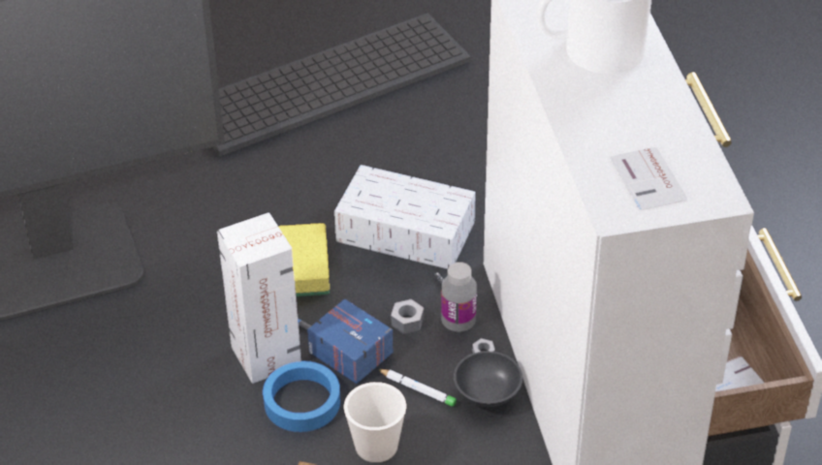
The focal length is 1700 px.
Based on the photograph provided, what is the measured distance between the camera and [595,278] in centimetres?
175.2

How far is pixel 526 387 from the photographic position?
2.176 m

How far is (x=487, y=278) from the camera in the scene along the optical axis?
2.318 m

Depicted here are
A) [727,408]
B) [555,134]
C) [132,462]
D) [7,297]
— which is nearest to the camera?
[555,134]

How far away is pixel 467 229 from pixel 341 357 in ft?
0.999

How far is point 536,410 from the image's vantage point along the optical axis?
2.137m

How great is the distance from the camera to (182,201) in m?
2.434

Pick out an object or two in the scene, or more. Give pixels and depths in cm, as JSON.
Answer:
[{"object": "keyboard", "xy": [334, 80], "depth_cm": 259.9}, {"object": "cup", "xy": [375, 419], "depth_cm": 211.7}]

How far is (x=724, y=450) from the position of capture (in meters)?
2.023

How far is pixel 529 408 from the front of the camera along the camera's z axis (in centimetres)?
215.4

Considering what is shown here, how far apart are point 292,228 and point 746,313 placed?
2.071 feet

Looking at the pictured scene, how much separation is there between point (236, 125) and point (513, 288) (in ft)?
1.914

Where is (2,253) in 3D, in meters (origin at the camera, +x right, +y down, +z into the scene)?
(-0.564, 0.029, 2.347)

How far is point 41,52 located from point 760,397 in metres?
0.965

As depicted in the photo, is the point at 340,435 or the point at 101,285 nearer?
the point at 340,435

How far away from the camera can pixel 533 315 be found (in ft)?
6.780

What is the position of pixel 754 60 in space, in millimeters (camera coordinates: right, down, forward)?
(536, -268, 2653)
